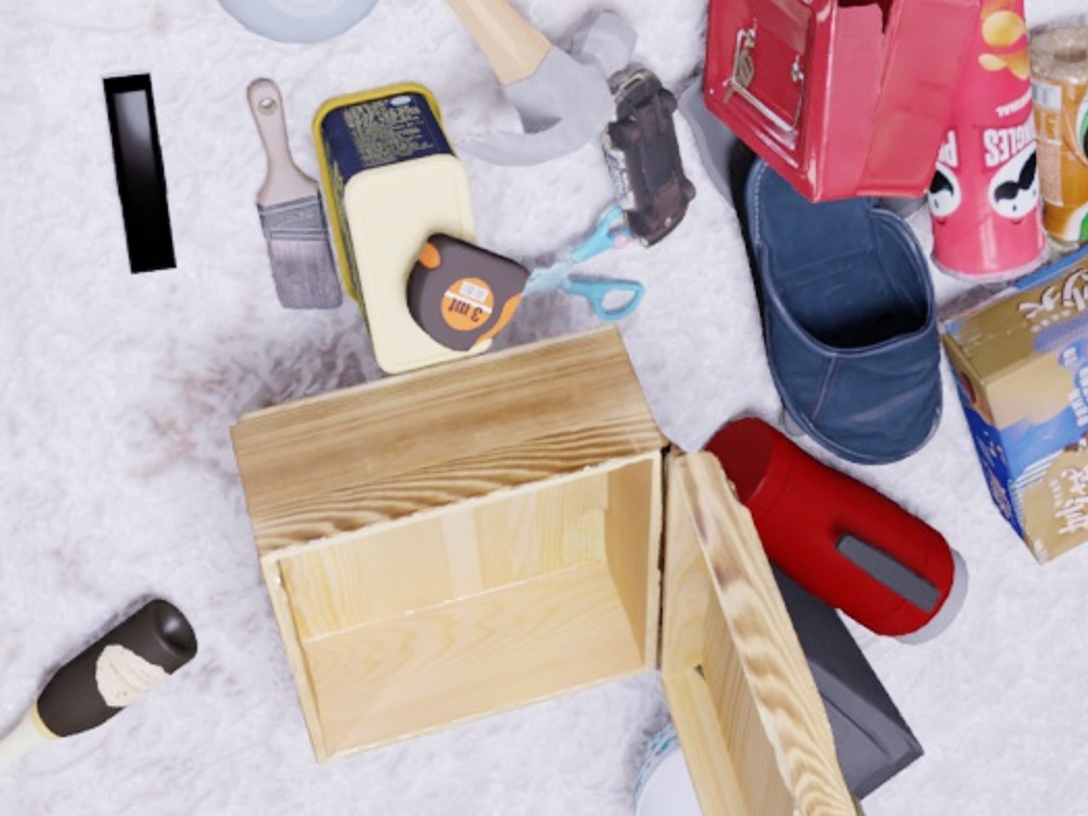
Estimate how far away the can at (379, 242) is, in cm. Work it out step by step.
Edge pixels: (373, 89), (434, 366)
True size across the line of sight ≈ 16.1 cm
Apparent size = √((434 − 373)² + (366 − 89)²) = 284 px
Focal length ≈ 1910 px
Depth = focal length × true size / apparent size = 1910 × 16.1 / 284 = 108.3 cm
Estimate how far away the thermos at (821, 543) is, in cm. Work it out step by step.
Edge pixels: (706, 443), (962, 605)
True size across the line of sight ≈ 20.2 cm
Apparent size = √((962 − 706)² + (605 − 443)²) = 303 px
Depth = focal length × true size / apparent size = 1910 × 20.2 / 303 = 127.3 cm
